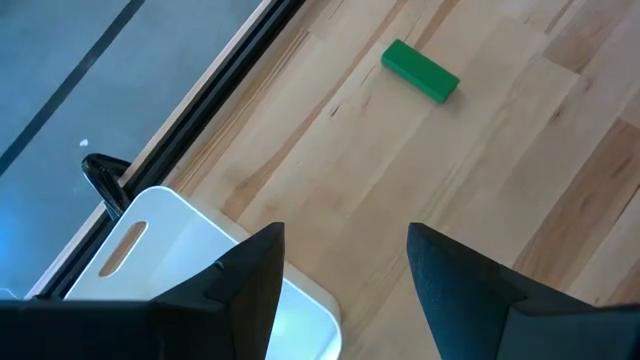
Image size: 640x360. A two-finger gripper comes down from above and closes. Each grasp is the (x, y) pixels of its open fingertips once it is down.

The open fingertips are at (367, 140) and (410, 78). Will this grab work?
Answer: No

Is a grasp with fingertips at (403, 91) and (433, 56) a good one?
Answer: Yes

